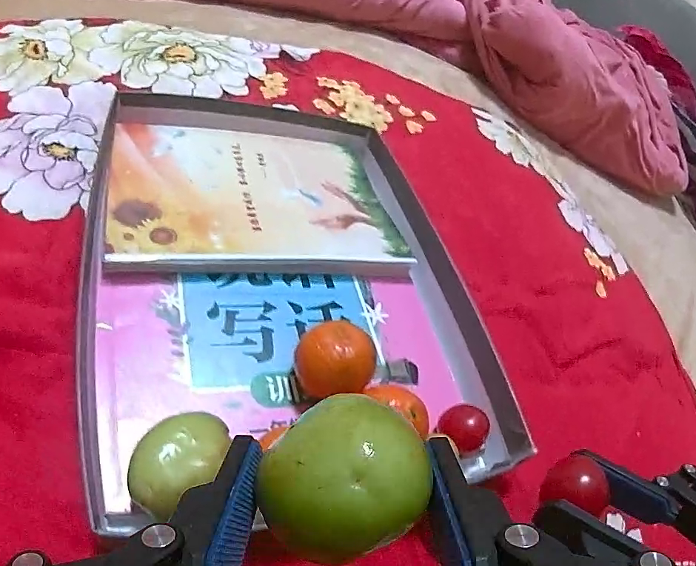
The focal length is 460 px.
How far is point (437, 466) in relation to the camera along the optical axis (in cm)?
10.2

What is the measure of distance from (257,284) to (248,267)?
0.038 ft

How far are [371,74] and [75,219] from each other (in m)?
0.384

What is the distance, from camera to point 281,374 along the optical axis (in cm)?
23.6

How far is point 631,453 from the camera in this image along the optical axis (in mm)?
299

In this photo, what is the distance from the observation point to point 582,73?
603mm

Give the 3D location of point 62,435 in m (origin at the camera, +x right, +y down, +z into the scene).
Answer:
(-0.131, 0.066, 0.170)

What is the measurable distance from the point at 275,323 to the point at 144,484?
126mm

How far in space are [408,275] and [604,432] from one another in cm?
20.0

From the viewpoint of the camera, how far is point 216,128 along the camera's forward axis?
33.9 cm

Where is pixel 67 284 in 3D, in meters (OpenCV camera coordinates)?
(-0.151, -0.003, 0.214)

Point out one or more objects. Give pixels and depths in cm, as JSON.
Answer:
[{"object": "large green apple", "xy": [344, 480], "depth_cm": 8.4}, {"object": "grey tray", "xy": [450, 279], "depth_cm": 31.0}]

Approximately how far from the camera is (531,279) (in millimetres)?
384

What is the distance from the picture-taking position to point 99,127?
30.3 cm

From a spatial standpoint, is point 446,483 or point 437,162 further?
point 437,162

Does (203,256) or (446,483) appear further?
(203,256)

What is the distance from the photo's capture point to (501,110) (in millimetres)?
689

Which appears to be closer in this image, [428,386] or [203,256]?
[203,256]
